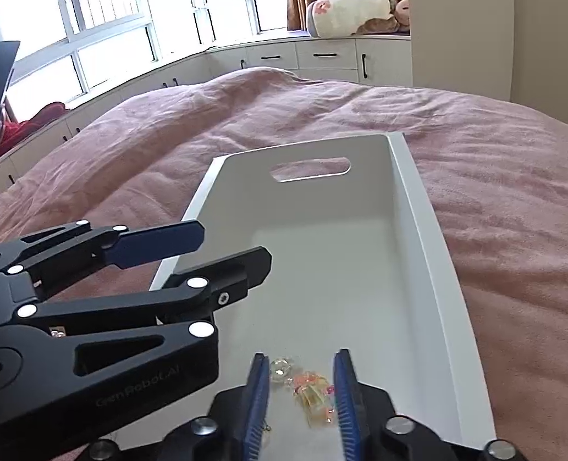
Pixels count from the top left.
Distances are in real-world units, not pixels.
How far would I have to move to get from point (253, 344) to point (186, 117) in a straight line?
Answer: approximately 537 millimeters
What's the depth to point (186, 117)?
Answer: approximately 653 millimeters
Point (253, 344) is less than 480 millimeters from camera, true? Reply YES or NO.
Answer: YES
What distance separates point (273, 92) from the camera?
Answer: approximately 770 millimeters
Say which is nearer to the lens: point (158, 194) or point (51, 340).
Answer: point (51, 340)
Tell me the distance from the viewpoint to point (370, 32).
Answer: approximately 1393 millimeters
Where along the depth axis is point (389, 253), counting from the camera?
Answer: approximately 311 millimeters
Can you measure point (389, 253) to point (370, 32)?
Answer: approximately 1498 millimeters
